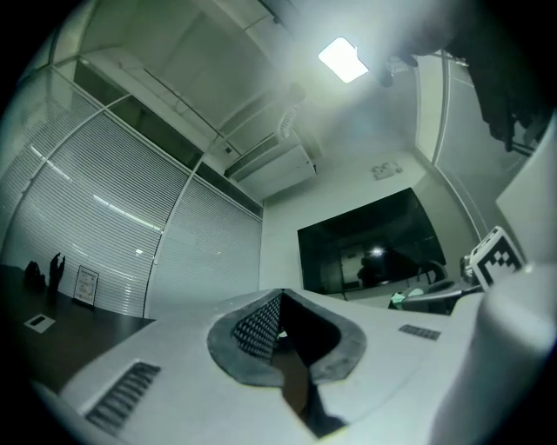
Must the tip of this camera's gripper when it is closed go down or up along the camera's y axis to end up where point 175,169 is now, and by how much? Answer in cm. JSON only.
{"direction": "up", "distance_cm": 65.0}

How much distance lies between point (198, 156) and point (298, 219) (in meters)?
1.636

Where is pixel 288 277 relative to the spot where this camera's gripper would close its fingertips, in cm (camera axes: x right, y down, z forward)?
(8.0, 62.3, 146.0)

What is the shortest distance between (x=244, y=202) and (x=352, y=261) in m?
1.689

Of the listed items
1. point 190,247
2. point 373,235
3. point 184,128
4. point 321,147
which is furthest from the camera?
point 321,147

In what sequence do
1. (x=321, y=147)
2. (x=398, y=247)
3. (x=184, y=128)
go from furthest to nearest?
(x=321, y=147), (x=184, y=128), (x=398, y=247)

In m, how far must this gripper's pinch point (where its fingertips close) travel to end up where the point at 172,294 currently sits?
1.301

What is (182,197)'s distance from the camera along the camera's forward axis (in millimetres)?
1163

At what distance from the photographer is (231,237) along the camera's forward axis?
5.261 ft

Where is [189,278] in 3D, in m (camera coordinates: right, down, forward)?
(-0.850, 0.508, 1.016)

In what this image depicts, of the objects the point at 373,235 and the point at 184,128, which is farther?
the point at 184,128

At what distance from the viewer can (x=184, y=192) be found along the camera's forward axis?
1.179 meters

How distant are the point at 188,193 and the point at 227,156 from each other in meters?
1.056

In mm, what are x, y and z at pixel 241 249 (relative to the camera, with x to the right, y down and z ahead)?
(-532, 339, 1693)

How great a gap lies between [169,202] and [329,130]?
2429 mm

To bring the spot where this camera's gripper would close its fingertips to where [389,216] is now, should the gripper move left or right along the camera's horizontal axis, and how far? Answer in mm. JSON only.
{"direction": "right", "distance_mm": 933}

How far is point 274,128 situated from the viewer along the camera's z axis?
184.1 cm

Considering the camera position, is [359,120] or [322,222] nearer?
[322,222]

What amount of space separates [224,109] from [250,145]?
2.415ft

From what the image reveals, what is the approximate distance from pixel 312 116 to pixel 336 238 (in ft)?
6.063

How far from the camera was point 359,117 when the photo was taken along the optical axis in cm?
157.1

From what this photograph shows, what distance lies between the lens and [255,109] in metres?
1.576

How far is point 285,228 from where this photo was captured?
197.5 cm

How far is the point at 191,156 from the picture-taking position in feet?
4.403

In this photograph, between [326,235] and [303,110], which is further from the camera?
[303,110]

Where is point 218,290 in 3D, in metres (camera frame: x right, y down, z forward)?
(-0.663, 0.714, 1.230)

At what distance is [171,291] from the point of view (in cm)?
84.4
